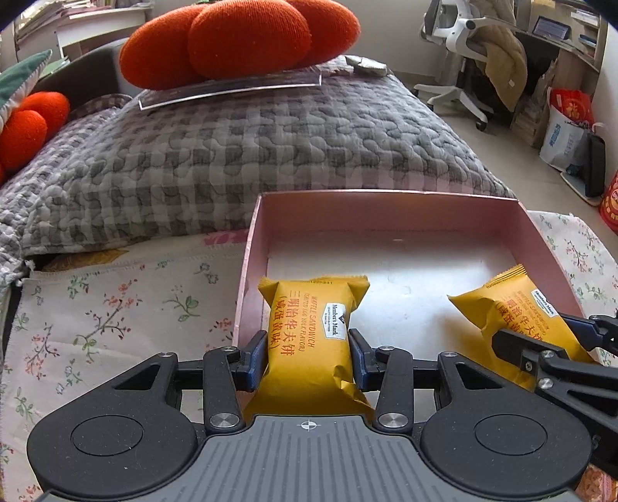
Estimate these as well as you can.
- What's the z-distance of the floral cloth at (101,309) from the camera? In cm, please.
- Approximately 20.3 cm
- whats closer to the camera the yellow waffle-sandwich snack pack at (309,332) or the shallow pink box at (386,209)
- The yellow waffle-sandwich snack pack
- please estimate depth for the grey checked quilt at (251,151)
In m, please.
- Approximately 0.241 m
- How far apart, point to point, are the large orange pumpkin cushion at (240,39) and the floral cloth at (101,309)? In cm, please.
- Approximately 30.0 cm
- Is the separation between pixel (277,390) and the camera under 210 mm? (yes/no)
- Yes
